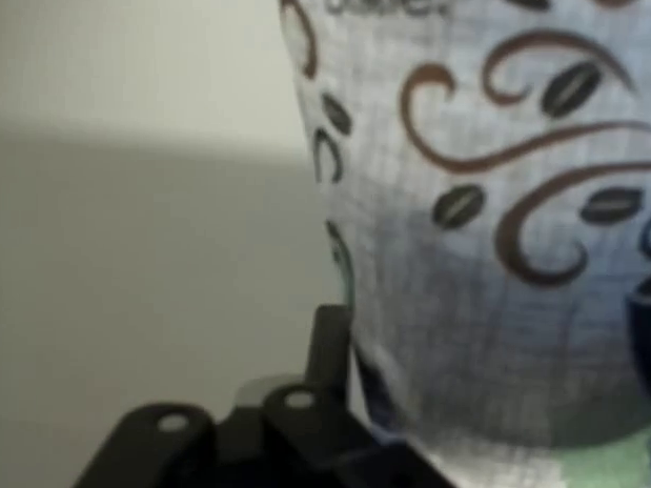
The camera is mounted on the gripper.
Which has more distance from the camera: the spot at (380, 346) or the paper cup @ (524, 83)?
the spot at (380, 346)
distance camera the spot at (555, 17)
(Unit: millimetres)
88 mm
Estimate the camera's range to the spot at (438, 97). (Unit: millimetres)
96 mm
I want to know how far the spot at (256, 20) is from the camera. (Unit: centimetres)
33.7 cm
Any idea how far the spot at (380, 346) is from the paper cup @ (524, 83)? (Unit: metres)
0.053 m
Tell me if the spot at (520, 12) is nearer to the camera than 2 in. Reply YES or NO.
NO
